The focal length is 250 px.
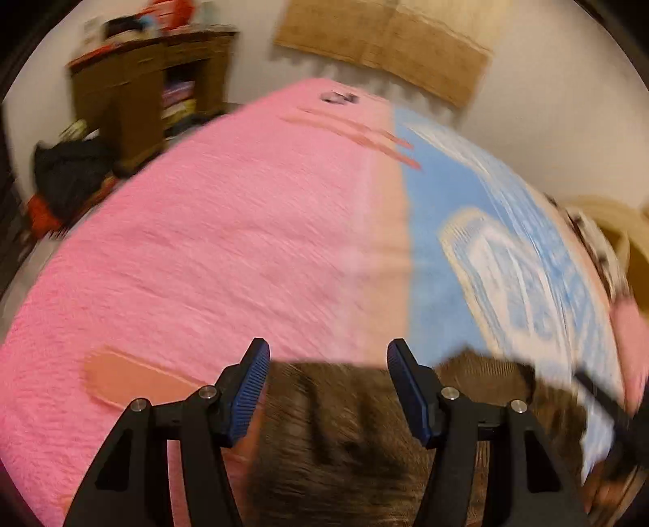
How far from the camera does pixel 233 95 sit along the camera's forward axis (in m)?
1.456

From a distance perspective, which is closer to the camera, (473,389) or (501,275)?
(473,389)

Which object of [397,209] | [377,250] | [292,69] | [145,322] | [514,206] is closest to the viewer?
[145,322]

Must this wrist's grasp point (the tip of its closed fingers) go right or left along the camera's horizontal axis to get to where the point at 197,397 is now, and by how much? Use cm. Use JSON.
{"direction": "left", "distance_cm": 4.2}

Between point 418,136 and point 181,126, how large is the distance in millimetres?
1485

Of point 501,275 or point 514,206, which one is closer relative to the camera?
point 501,275

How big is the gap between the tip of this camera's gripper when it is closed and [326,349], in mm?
25

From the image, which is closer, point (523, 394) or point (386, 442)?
point (386, 442)

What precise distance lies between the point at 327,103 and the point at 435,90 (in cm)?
136.3

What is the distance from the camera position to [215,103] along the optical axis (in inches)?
52.25

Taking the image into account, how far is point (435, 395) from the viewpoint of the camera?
2.85 inches

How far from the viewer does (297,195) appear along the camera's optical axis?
23.5cm

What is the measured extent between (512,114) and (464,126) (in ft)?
1.457

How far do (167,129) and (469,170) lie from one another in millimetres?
1576

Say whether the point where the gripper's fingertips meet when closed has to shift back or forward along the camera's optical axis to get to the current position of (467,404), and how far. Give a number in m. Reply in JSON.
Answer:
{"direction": "back", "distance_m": 0.066}

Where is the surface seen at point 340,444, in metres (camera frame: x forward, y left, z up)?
(0.121, -0.007, -0.093)

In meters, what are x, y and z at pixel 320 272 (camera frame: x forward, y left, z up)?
(0.187, 0.005, 0.006)

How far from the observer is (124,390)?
98 mm

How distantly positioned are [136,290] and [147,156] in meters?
1.323

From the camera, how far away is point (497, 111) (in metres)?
1.218

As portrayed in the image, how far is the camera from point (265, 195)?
0.222 meters

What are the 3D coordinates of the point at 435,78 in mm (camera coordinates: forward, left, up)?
(1163, -732, 1375)

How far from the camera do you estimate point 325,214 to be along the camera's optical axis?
228 mm

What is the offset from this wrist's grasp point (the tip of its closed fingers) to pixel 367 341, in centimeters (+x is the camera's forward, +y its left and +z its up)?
(3.7, -2.8, -0.7)

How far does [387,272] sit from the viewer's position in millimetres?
211

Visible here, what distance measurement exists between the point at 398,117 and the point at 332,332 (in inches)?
29.67

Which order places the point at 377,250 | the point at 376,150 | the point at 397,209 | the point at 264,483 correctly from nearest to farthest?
1. the point at 264,483
2. the point at 377,250
3. the point at 397,209
4. the point at 376,150
